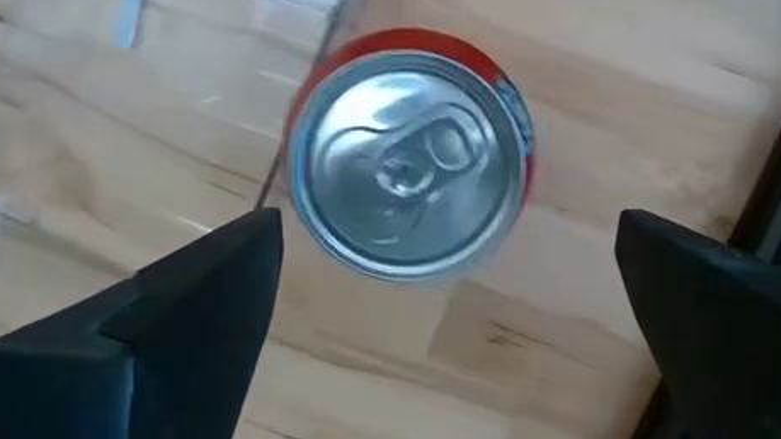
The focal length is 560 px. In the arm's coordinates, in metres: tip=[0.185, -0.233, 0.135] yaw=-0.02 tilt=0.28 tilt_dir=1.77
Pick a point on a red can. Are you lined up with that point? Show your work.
Red can: at (412, 150)
Going straight down, the gripper lands at: (448, 208)
Gap right in the picture ≈ -0.009 m
Gap up in the picture ≈ 0.015 m
Picture right, in the arm's axes = (cos(yaw), sin(yaw)) = (cos(-0.02), sin(-0.02)) = (1.000, -0.020)
Picture up, in the arm's axes = (-sin(yaw), cos(yaw)) = (0.020, 1.000)
Move = gap right * picture right + gap up * picture up = -0.009 * (1.000, -0.020) + 0.015 * (0.020, 1.000) = (-0.009, 0.015) m
New position = tip + move = (0.185, -0.233) + (-0.009, 0.015) = (0.176, -0.218) m
Distance to move = sqrt((-0.009)^2 + 0.015^2) = 0.017 m
Lined up (within 0.02 m)? 0.017 < 0.02, so yes
